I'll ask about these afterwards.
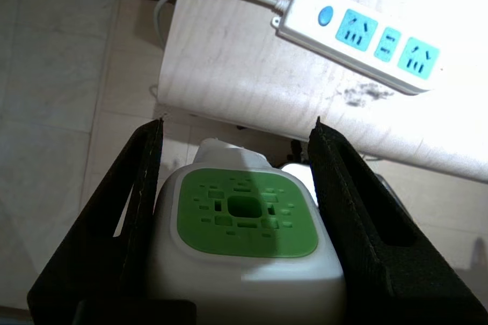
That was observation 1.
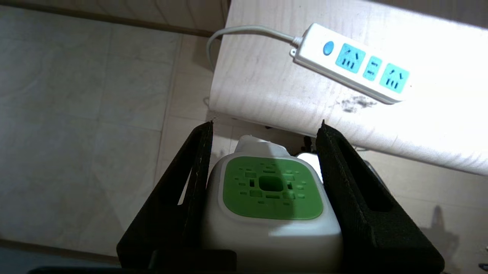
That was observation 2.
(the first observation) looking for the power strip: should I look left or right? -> Right
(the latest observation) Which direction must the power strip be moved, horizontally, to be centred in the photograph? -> Left
